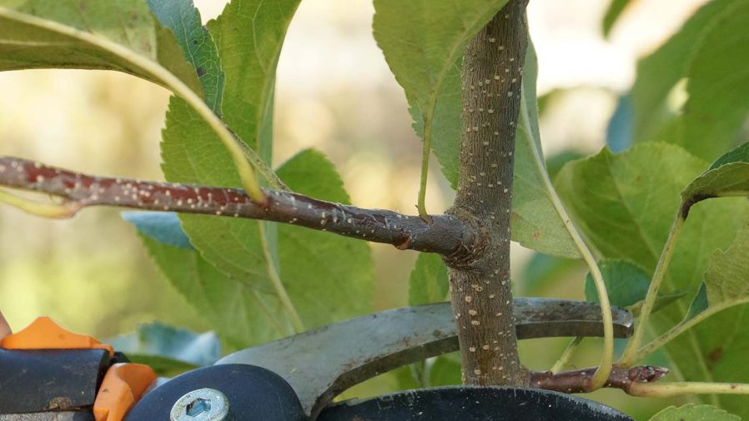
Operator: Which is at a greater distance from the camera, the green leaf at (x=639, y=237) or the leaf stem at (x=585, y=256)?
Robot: green leaf
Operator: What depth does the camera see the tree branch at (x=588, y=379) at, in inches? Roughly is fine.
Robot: 9
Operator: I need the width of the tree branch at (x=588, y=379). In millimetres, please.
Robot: 3
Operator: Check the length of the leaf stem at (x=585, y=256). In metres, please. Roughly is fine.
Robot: 0.05
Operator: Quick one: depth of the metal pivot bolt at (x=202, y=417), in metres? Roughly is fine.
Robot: 0.22
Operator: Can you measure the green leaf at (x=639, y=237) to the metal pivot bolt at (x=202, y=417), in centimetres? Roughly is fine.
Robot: 9
